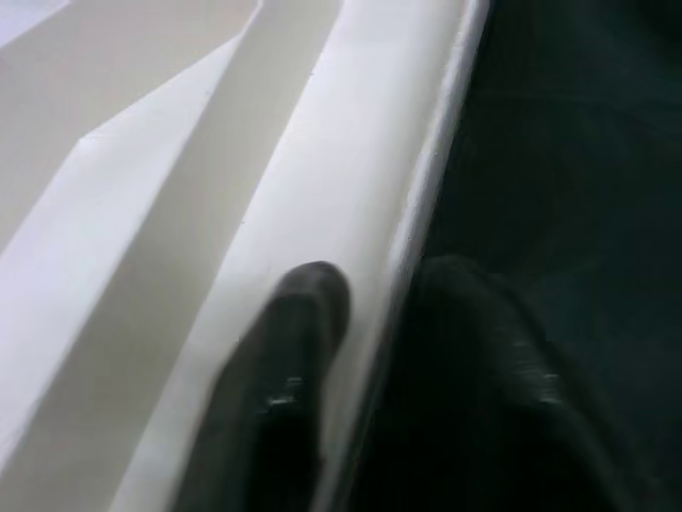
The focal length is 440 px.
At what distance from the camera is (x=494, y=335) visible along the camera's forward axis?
6.5 centimetres

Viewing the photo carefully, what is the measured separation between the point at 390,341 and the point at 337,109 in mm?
96

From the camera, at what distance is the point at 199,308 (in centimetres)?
13.7

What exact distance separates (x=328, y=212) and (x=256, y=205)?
1.00 inches

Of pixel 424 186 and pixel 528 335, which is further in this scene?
pixel 424 186

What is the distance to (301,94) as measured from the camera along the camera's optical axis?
0.16m

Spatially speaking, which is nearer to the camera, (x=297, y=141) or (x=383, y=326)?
(x=383, y=326)

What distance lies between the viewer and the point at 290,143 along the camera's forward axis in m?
0.15

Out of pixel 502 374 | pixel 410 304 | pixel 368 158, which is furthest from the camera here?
pixel 368 158

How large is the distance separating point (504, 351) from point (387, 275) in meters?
0.04

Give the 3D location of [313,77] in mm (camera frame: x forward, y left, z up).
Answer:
(163, 12, 67)

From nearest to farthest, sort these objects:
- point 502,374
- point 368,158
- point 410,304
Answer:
point 502,374 → point 410,304 → point 368,158

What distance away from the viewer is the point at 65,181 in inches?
8.20

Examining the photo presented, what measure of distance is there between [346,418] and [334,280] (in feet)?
0.09

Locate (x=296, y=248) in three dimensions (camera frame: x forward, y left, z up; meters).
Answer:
(0.139, 0.016, 0.002)

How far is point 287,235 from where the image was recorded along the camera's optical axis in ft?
0.46

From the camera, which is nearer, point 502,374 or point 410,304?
point 502,374

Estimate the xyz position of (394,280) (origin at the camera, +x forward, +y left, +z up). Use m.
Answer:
(0.094, -0.010, -0.006)

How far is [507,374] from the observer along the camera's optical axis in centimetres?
6.1

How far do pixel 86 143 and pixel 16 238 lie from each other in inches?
2.06

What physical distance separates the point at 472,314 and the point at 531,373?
0.01 metres

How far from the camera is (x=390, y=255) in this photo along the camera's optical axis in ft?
0.33

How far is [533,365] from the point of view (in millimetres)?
60
